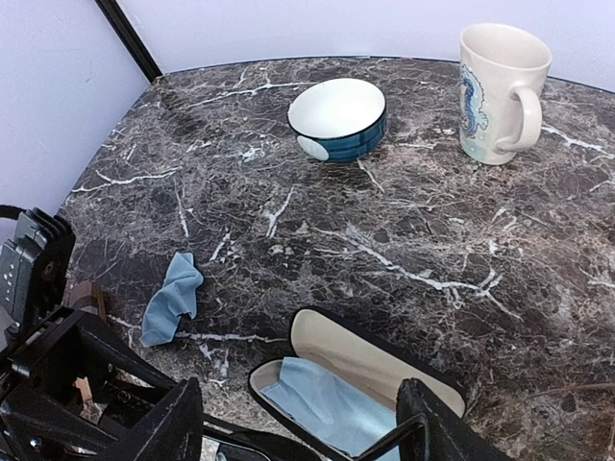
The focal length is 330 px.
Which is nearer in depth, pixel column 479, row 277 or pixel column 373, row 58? Pixel column 479, row 277.
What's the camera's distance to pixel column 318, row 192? 37.6 cm.
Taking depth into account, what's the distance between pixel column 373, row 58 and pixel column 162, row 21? 46.8 cm.
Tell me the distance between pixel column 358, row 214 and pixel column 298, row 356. 15.9 cm.
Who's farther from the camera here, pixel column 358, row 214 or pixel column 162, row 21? Pixel column 162, row 21.
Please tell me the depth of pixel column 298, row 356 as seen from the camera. 28.6 cm.
